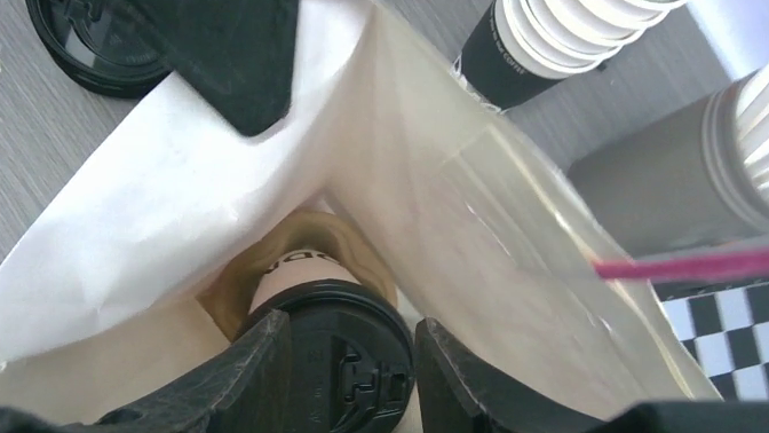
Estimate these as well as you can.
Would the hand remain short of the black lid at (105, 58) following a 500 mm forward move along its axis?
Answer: no
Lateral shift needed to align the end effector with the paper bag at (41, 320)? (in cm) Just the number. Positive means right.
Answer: -6.4
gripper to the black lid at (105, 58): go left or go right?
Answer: left
